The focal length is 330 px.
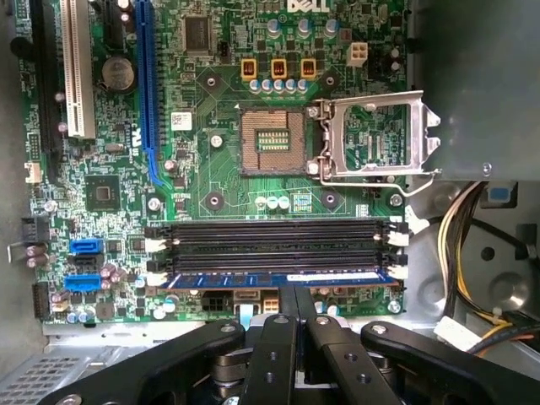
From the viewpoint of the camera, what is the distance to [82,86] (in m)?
0.195

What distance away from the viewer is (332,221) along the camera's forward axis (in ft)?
0.702

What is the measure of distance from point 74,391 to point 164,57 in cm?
19.0

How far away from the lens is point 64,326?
230 millimetres

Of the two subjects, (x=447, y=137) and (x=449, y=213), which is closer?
(x=447, y=137)

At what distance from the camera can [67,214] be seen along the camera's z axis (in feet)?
0.705

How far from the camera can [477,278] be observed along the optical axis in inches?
9.24

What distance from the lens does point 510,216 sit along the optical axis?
23.1 cm

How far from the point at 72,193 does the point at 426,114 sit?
0.730 feet

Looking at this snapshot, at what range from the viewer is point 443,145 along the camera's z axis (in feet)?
0.612

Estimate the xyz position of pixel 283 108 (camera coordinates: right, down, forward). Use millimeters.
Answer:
(8, -62, 210)

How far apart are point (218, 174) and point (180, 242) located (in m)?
0.049

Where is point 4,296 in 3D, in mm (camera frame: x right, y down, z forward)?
(-159, 54, 197)

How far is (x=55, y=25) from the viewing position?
197mm

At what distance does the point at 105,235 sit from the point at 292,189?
126 millimetres

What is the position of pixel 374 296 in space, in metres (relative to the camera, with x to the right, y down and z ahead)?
(0.070, 0.061, 0.225)

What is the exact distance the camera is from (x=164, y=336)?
0.228 meters

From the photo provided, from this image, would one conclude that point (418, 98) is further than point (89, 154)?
No

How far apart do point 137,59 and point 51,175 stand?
0.087 meters

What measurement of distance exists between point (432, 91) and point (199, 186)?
0.154 m
